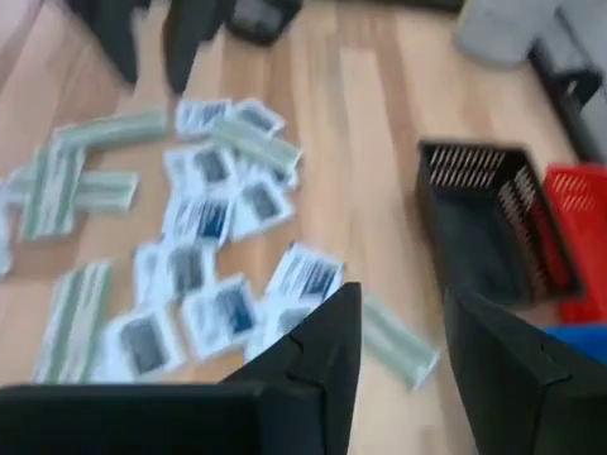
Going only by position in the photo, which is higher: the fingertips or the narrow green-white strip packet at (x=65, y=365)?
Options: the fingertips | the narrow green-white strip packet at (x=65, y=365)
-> the fingertips
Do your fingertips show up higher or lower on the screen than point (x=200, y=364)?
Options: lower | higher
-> higher
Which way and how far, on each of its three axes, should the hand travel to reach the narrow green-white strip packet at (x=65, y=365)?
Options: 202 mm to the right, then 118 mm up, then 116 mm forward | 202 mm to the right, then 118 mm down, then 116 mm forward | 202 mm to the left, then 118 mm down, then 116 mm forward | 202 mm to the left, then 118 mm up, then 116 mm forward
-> 202 mm to the left, then 118 mm down, then 116 mm forward
